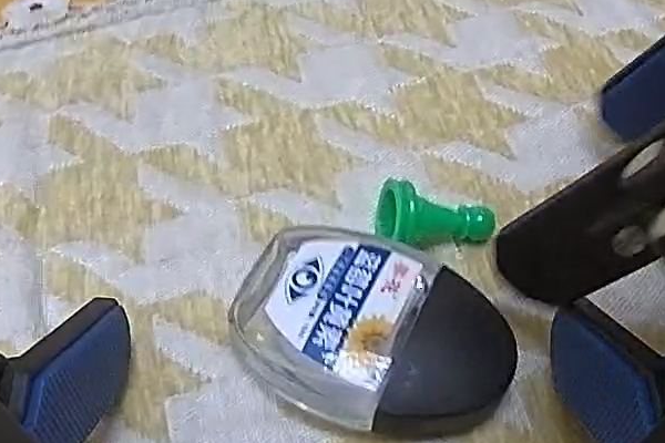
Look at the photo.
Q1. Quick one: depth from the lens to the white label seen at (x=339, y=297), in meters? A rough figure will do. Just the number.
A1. 0.15

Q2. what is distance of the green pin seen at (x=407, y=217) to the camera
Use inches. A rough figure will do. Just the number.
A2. 7

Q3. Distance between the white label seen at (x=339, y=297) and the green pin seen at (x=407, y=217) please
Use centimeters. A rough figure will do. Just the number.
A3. 3

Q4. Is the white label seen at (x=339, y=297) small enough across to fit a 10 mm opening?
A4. No

